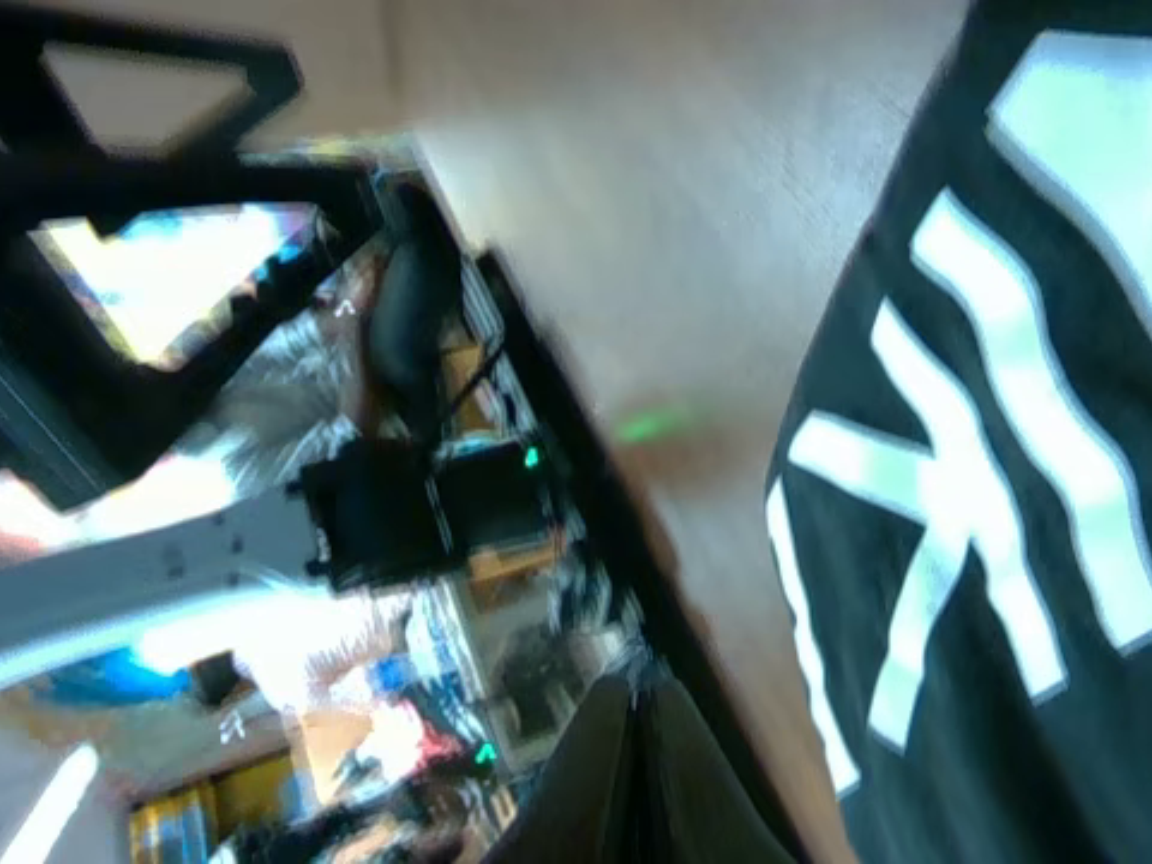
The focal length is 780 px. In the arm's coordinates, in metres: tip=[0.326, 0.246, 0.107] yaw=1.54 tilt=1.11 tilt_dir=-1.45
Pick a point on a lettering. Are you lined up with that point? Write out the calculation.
Lettering: at (1076, 457)
Where the gripper would land if lowered straight down: (1119, 515)
Gap right in the image ≈ -0.011 m
Gap up in the image ≈ 0.004 m
Image right, in the arm's axes = (cos(yaw), sin(yaw)) = (cos(1.54), sin(1.54)) = (0.031, 1.000)
Image up, in the arm's axes = (-sin(yaw), cos(yaw)) = (-1.000, 0.031)
Move = gap right · image right + gap up · image up = -0.011 · (0.031, 1.000) + 0.004 · (-1.000, 0.031) = (-0.004, -0.011) m
Goal = tip + move = (0.326, 0.246) + (-0.004, -0.011) = (0.322, 0.235) m
Length of the move = √((-0.004)² + (-0.011)²) = 0.012 m
Lined up (within 0.02 m)? 0.012 < 0.02, so yes
